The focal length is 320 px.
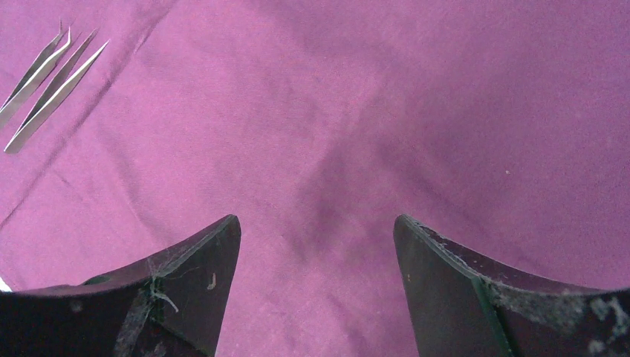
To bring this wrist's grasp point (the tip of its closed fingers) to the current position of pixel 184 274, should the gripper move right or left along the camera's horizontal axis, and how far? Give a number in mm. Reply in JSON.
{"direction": "left", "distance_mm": 36}

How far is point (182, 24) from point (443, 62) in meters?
0.199

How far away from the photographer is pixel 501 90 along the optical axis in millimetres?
205

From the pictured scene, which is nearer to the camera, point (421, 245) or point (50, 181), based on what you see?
point (421, 245)

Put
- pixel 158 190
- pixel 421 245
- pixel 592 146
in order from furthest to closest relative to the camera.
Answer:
1. pixel 158 190
2. pixel 592 146
3. pixel 421 245

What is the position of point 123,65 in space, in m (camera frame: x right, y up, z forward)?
(-0.158, 0.095, 0.259)

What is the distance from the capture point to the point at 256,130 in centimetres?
23.6

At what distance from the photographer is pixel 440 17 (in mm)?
214

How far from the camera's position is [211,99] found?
9.58 inches

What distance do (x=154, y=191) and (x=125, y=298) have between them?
0.684 ft

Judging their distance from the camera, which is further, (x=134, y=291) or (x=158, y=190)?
(x=158, y=190)

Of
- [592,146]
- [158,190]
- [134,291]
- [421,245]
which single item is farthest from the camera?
[158,190]

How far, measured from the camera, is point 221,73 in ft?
0.796

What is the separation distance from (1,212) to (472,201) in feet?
1.254

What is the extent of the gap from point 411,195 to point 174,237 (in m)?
0.178

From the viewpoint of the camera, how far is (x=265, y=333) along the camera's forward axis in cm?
22.9

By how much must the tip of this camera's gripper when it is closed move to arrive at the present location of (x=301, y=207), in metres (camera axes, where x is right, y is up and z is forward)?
(-0.011, 0.000, 0.078)

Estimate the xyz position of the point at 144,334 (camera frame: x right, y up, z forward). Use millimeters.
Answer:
(-38, -33, 69)

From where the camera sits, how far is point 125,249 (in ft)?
0.830

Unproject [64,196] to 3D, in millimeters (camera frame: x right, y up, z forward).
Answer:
(-213, -12, 266)

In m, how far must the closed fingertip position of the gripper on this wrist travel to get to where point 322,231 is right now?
0.076

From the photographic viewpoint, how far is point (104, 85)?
0.262 meters

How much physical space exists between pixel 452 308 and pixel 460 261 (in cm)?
1.3

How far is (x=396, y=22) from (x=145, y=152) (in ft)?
0.692

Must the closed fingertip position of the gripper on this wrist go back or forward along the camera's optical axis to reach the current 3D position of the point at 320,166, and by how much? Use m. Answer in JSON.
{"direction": "forward", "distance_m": 0.076}

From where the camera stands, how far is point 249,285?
0.762 ft
